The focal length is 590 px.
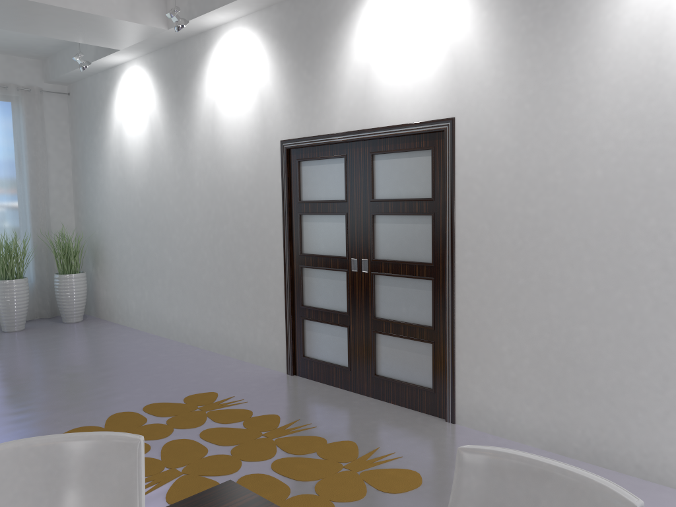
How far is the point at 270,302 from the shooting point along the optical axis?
5.32 metres

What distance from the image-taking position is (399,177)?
4.22 metres

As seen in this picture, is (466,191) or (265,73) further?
(265,73)

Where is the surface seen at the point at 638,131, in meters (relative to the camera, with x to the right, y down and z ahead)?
(1.56, -0.64, 3.05)

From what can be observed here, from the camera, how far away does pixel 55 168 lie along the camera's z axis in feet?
26.6

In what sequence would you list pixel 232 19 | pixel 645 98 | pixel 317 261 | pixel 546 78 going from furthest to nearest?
pixel 232 19, pixel 317 261, pixel 546 78, pixel 645 98

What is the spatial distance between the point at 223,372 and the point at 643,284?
358 cm

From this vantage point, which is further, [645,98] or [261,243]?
[261,243]

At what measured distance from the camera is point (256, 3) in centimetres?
493

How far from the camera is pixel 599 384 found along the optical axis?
329 centimetres

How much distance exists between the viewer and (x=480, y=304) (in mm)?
3790

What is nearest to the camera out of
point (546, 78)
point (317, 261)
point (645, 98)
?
point (645, 98)

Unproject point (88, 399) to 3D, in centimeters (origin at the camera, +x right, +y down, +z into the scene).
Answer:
(-198, 116, 464)

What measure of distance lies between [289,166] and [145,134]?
2.52m

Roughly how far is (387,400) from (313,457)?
1.07m

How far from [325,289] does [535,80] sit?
2309 millimetres

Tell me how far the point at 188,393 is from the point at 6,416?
131 centimetres

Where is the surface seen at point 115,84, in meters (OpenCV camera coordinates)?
(-2.71, -2.06, 7.13)

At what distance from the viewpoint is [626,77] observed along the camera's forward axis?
3068 millimetres

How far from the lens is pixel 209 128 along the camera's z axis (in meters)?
5.79

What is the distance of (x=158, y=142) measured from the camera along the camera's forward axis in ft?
21.4

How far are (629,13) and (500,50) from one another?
2.43ft
